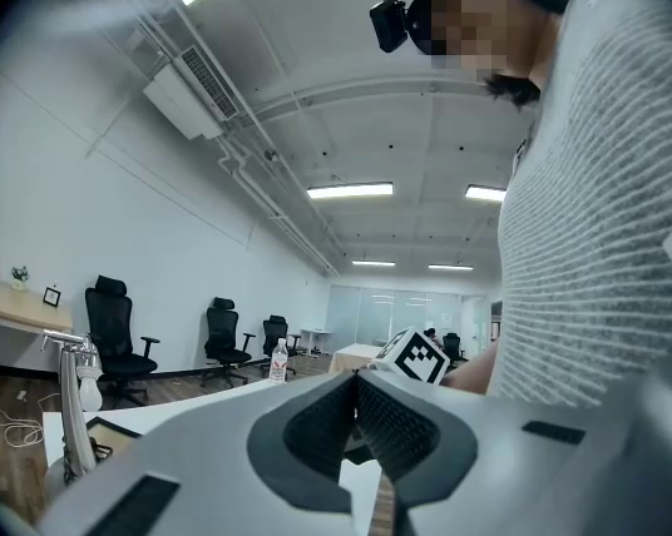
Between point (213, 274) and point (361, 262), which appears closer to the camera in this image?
point (213, 274)

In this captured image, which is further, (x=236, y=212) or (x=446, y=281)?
(x=446, y=281)

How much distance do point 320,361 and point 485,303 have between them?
4408mm

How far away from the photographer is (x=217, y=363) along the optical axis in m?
2.469

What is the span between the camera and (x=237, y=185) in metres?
2.725

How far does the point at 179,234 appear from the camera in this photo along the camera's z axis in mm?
1982

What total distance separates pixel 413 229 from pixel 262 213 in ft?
10.777

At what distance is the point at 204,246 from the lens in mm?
2328

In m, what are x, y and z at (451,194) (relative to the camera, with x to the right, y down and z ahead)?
(2.020, -1.315, 2.868)

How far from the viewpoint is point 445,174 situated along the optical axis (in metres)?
2.522

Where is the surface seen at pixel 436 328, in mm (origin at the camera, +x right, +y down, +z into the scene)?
(2515, 1531, 4219)

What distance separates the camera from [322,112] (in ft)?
6.476

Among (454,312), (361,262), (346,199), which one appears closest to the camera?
(346,199)

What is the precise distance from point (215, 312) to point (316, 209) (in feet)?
7.530

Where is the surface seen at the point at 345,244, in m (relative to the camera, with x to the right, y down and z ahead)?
(0.260, -0.657, 5.293)

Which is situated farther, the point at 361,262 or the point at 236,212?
the point at 361,262

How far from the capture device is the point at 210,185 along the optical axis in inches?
89.98

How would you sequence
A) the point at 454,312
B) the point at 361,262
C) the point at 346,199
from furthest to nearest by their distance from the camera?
the point at 361,262 → the point at 454,312 → the point at 346,199

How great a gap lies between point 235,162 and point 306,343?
14.093 feet

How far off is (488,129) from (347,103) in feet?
5.754

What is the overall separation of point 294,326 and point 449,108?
4.804 m

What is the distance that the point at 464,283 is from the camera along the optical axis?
14.580 feet

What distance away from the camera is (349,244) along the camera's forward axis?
5.257 metres
